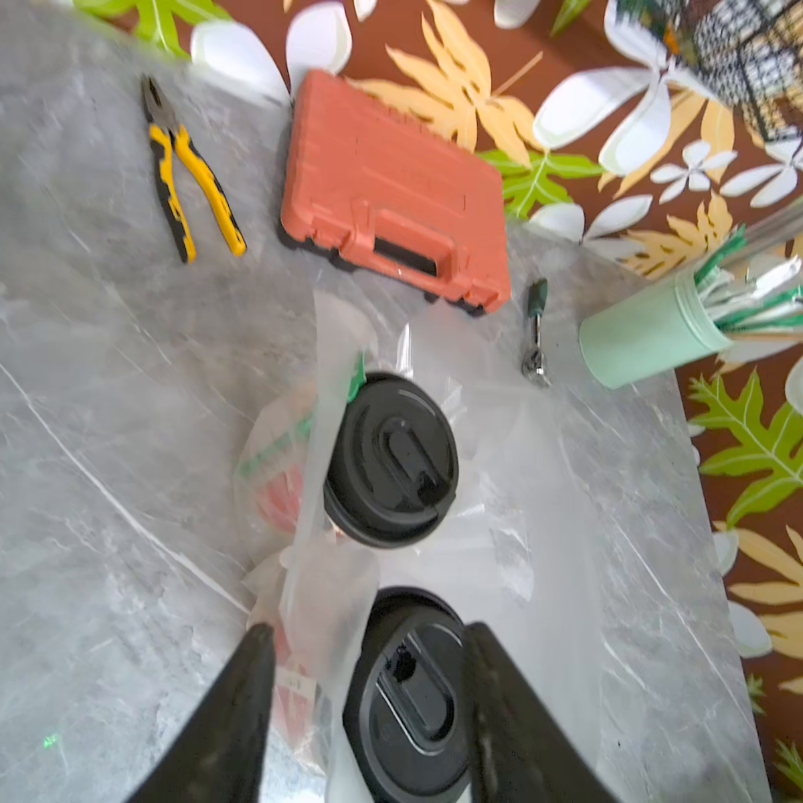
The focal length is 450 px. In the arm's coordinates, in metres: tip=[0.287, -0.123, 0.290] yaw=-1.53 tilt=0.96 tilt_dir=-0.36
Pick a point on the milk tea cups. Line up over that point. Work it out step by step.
Milk tea cups: pixel (413, 702)
Spot straight below the gripper: (177, 612)
Error right in the image ≈ 0.077 m
Error up in the image ≈ -0.030 m
Image right, in the arm's axes = (cos(yaw), sin(yaw)) = (cos(-1.53), sin(-1.53)) = (0.041, -0.999)
Image up, in the arm's axes = (-sin(yaw), cos(yaw)) = (0.999, 0.041)
Move = error right · image right + error up · image up = 0.077 · (0.041, -0.999) + (-0.030) · (0.999, 0.041) = (-0.027, -0.078) m
Target = tip + move = (0.287, -0.123) + (-0.027, -0.078) = (0.260, -0.201) m
Length of the move = √((-0.027)² + (-0.078)²) = 0.083 m
Lined up already (within 0.02 m)? 0.083 ≥ 0.02, so no
